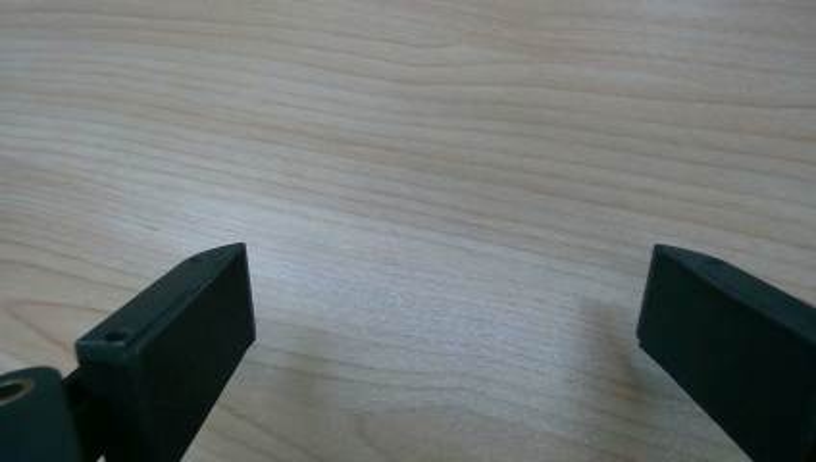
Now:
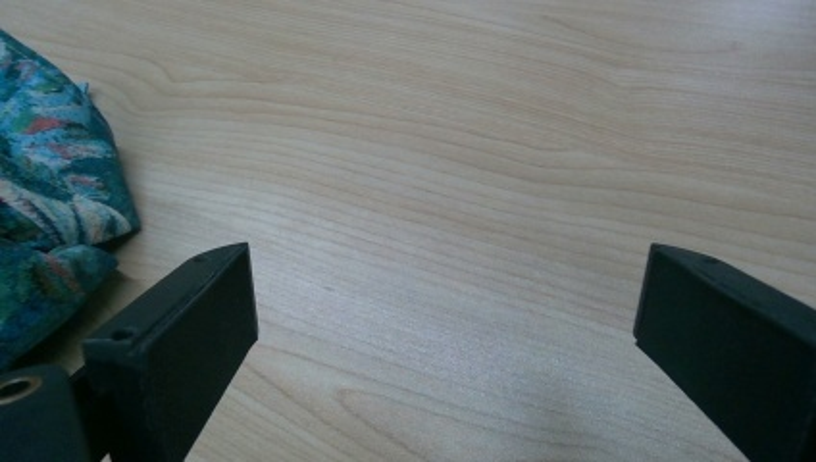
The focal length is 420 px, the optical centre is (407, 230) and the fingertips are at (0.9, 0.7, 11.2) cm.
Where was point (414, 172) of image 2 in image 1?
[267, 84]
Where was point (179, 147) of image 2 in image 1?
out of view
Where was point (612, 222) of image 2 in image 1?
[498, 123]
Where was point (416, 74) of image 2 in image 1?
out of view
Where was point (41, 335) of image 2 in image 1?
out of view
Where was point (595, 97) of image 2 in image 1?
out of view
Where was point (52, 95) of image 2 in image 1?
out of view
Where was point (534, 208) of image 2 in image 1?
[406, 114]
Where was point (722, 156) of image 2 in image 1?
[627, 41]
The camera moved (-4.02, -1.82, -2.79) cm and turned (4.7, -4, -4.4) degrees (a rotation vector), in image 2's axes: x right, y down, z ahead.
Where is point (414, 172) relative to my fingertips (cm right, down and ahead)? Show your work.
In image 1: (267, 84)
Lens distortion: small
Without the rotation = (267, 84) rotated by (-4.7, 4, 4.4) degrees = (312, 115)
Shift in x = 312 − 414 = -102 px
Pixels from centre = 312 − 407 = -95 px
Depth = (focal length × move right − pixels from centre × move ahead) / shift = (420 × (-4.02) − (-95) × (-2.79)) / (-102) = (-1688.4 − 265.05) / (-102) = -1953.45 / (-102) = 19.2 cm
Right of the camera = (x − centre x) × depth / focal length = (414 − 407) × 19.2 / 420 = 0.3 cm
Down from the camera = (y − centre y) × depth / focal length = (172 − 230) × 19.2 / 420 = -2.7 cm
From the fingertips = (right, down, depth) − fingertips = (0.3, -2.7, 19.2) − (0.9, 0.7, 11.2) = (-0.6, -3.4, 8.0) cm
Between the fingers? no
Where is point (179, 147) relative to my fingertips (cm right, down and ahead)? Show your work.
In image 1: out of view, so can't triangulate
Estimated depth ≈ 21.2 cm
Right of the camera = (x − centre x) × depth / focal length = (179 − 407) × 21.2 / 420 = -11.5 cm
Down from the camera = (y − centre y) × depth / focal length = (147 − 230) × 21.2 / 420 = -4.2 cm
From the fingertips = (right, down, depth) − fingertips = (-11.5, -4.2, 21.2) − (0.9, 0.7, 11.2) = (-12.4, -4.9, 10.0) cm
Between the fingers? no
